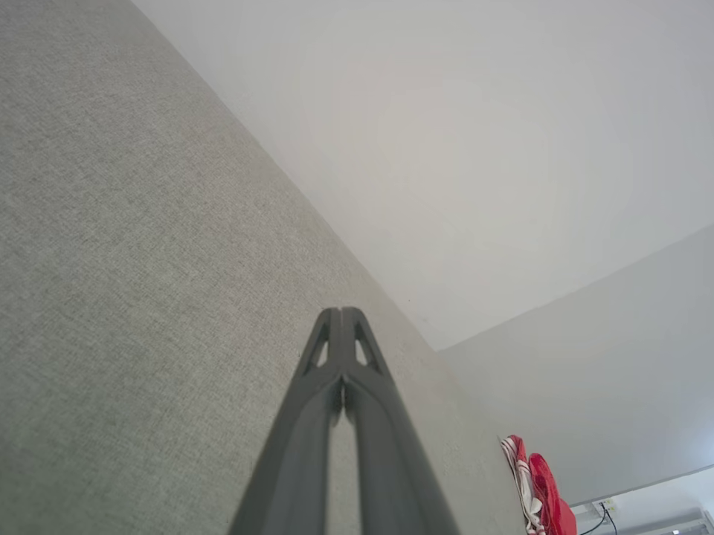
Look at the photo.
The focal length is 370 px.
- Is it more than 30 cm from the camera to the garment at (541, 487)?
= yes
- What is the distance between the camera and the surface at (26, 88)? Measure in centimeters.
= 19.6
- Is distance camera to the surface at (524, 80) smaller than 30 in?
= yes
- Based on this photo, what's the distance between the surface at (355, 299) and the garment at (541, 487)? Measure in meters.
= 0.436
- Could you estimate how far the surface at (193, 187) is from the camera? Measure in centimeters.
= 26.8
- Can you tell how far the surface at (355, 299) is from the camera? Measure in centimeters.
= 38.6
